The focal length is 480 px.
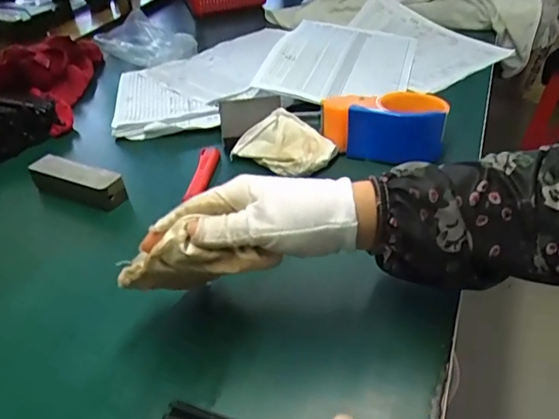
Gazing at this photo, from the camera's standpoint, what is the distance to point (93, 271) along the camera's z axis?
0.68 metres

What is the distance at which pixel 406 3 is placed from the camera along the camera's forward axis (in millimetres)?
927

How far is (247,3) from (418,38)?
1.401 ft

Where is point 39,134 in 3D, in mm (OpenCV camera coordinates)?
(-336, -105, 669)

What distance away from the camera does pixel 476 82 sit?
74.4 centimetres

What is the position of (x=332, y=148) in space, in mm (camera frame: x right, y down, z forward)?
(61, -70, 547)

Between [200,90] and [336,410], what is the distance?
0.51 metres

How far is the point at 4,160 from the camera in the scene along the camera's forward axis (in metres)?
0.64

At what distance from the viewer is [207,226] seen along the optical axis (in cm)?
30.4

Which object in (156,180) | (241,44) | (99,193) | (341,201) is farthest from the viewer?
(241,44)

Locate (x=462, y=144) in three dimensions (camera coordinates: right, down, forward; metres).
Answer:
(0.324, -0.116, 0.843)

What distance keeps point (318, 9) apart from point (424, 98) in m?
0.47

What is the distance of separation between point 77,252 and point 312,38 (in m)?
0.55

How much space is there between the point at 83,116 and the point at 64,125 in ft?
0.57

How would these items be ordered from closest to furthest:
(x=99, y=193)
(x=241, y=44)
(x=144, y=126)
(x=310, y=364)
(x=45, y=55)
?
1. (x=310, y=364)
2. (x=99, y=193)
3. (x=144, y=126)
4. (x=45, y=55)
5. (x=241, y=44)

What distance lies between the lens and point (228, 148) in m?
0.59

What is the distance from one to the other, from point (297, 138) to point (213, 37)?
0.68 m

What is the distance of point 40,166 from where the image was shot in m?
0.55

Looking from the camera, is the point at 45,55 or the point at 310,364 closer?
the point at 310,364

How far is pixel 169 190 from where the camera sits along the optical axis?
0.73m

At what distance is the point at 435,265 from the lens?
31.4 centimetres

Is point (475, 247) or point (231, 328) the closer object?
point (475, 247)

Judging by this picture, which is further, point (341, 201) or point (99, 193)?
point (99, 193)
